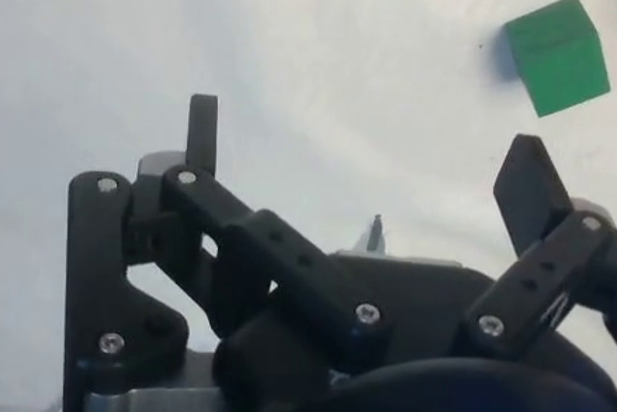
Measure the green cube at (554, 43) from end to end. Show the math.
Physical size ≈ 6.8 cm
Edge pixels: (541, 9), (577, 103)
Size in pixels = sqrt((577 - 541)^2 + (103 - 9)^2) = 101 px
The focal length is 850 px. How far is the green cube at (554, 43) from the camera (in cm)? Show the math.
Depth = focal length * physical size / size in pixels = 850 * 6.8 / 101 = 57.2 cm
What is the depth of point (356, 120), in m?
0.643
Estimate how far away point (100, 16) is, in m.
0.575
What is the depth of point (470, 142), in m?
0.662
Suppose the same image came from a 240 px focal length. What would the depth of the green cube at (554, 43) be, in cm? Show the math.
Depth = focal length * physical size / size in pixels = 240 * 6.8 / 101 = 16.2 cm
